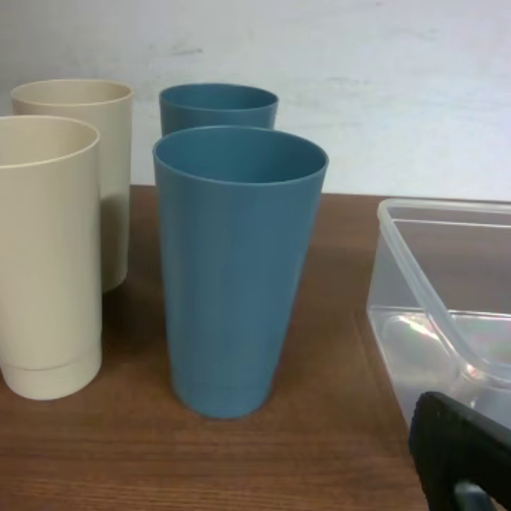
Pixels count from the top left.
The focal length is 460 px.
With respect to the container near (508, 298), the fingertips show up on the left side of the frame.
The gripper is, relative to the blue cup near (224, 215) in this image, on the left.
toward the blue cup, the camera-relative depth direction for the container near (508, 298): closer
